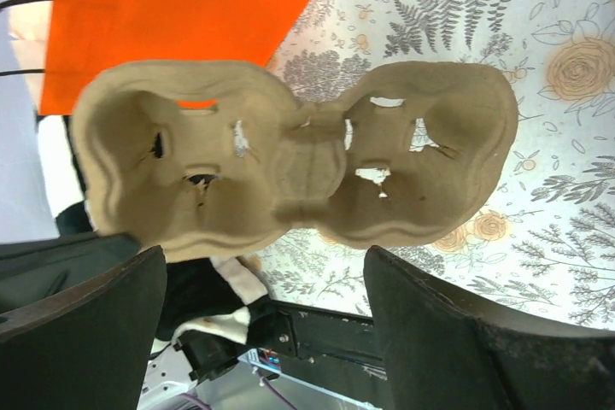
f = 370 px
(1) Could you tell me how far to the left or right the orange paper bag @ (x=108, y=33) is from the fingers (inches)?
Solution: left by 5.7 inches
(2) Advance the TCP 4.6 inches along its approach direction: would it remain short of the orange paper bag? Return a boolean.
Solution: true
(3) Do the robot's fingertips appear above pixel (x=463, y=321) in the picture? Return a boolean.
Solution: true
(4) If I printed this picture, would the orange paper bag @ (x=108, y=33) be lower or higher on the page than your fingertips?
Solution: higher
